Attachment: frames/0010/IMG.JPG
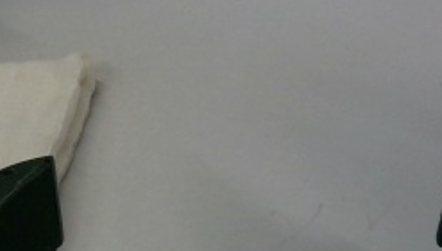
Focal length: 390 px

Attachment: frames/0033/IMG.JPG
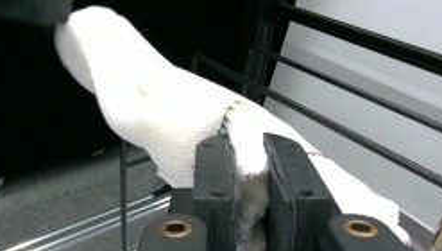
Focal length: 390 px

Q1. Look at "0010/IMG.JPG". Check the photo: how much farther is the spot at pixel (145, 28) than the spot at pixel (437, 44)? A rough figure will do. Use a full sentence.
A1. Along the viewing axis, the spot at pixel (145, 28) lies beyond the spot at pixel (437, 44) by 6 centimetres.

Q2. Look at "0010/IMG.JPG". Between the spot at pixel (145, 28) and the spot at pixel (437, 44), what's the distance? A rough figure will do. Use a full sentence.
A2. The real-world distance between the spot at pixel (145, 28) and the spot at pixel (437, 44) is approximately 16 centimetres.

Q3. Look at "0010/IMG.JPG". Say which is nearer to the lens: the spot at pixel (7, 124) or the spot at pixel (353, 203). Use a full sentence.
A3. In the comparison between the spot at pixel (7, 124) and the spot at pixel (353, 203), the closer to the camera is the spot at pixel (353, 203).

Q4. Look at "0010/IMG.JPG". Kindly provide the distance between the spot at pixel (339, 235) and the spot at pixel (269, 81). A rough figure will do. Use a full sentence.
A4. A string stretched from the spot at pixel (339, 235) to the spot at pixel (269, 81) would measure 8 centimetres.

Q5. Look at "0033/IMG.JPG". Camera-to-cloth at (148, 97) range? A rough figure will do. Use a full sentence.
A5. The camera's distance to the cloth at (148, 97) comes out to 13 centimetres.

